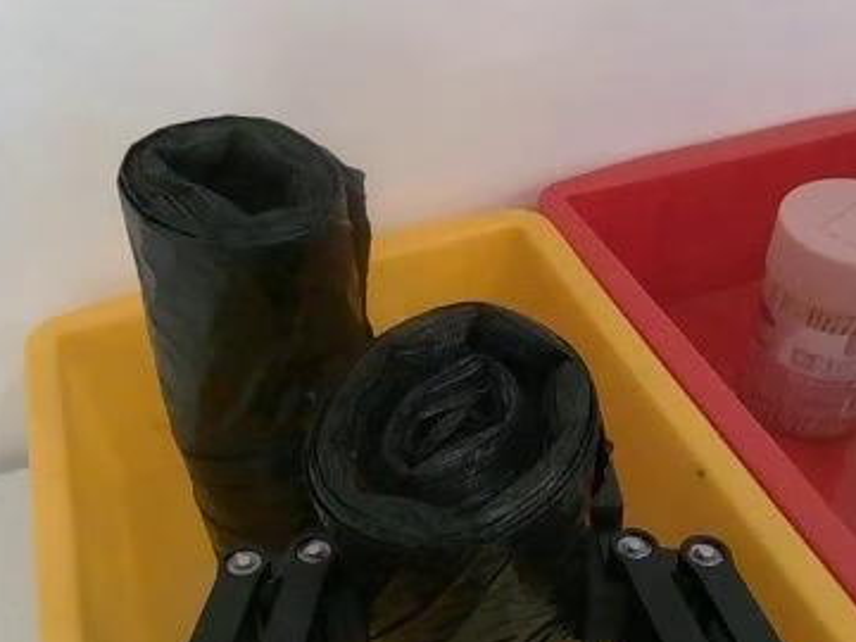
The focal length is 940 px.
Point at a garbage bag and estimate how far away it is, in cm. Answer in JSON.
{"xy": [243, 215], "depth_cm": 18.2}
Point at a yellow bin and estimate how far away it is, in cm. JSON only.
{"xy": [127, 569], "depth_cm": 29.9}
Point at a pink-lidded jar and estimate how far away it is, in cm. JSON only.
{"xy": [852, 243], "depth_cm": 30.3}
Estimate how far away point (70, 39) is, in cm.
26.5
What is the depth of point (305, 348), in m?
0.197
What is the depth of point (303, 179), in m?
0.191
